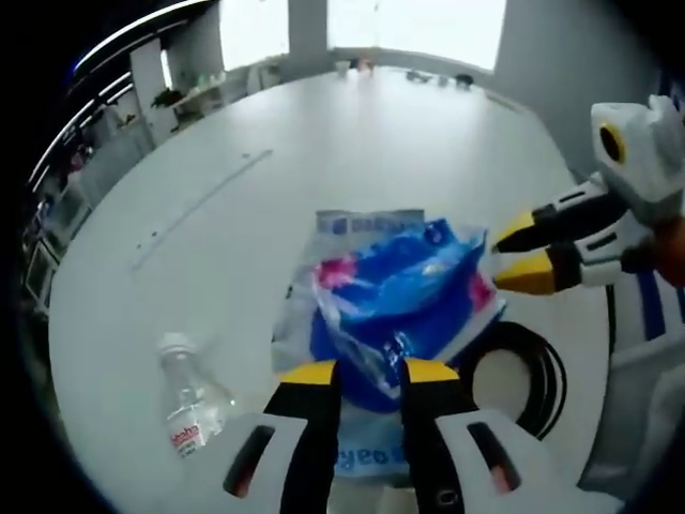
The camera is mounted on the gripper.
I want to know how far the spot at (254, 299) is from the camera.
7.0 in.

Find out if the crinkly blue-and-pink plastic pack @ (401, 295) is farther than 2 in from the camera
Yes.

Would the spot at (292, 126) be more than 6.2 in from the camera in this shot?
Yes.

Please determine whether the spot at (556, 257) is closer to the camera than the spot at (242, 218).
Yes.

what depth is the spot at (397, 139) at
13.8 in.

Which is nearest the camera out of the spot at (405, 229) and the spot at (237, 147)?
The spot at (405, 229).

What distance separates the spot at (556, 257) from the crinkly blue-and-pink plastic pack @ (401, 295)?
4.3 in.

